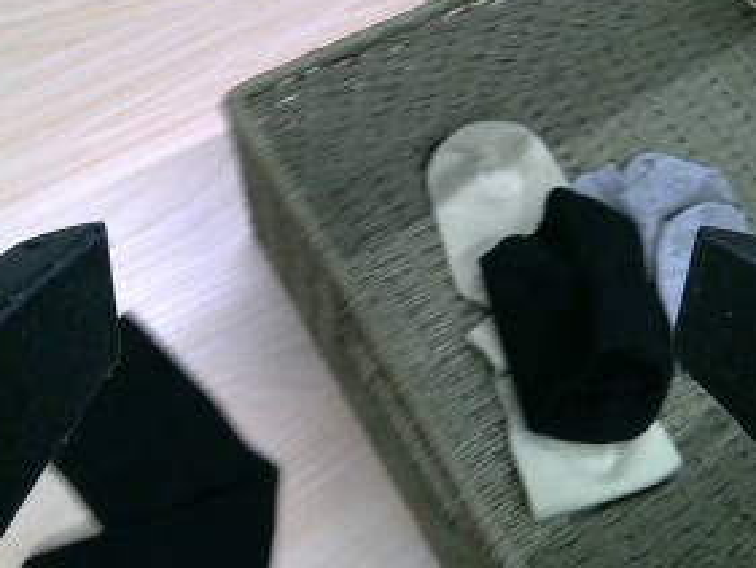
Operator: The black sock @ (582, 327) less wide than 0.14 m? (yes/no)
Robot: yes
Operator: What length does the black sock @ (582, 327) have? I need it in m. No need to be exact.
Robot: 0.12 m
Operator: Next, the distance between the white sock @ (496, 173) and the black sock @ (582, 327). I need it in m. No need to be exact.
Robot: 0.11 m
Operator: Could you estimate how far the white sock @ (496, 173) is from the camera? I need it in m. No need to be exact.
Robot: 0.33 m
